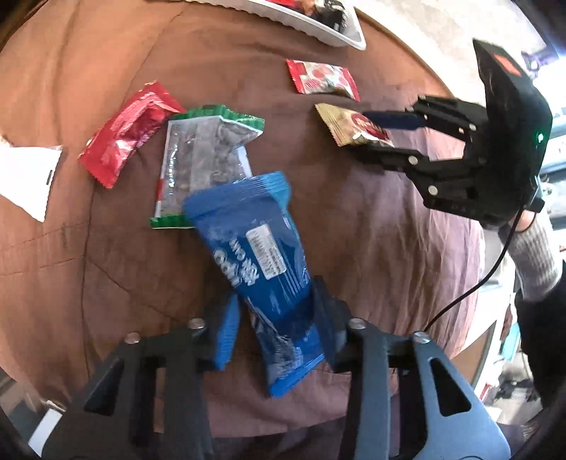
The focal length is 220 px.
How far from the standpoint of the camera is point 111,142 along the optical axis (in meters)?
0.101

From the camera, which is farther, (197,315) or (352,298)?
(352,298)

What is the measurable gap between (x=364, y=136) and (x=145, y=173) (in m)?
0.153

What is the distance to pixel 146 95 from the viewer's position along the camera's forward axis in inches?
4.30

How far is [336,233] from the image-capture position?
164 millimetres

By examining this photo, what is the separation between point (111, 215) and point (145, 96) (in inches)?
3.35

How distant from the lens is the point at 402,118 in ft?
0.462

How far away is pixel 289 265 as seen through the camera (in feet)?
0.365

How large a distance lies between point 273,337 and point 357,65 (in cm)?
30.6

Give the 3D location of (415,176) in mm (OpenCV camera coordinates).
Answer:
(92, -37, 122)

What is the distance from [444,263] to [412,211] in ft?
0.337

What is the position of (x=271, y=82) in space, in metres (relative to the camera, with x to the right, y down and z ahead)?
(-0.007, -0.130, 0.159)

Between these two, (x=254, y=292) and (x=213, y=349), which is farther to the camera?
(x=254, y=292)

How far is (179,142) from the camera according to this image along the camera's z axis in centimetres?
12.3

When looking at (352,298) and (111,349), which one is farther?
(352,298)

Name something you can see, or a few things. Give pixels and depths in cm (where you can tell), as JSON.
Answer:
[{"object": "blue snack packet", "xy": [260, 269], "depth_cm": 10.8}, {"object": "green-edged clear packet", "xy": [205, 166]}, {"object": "red packet", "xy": [127, 142], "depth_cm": 10.7}]

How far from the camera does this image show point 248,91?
0.150 metres

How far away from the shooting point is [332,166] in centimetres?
17.0
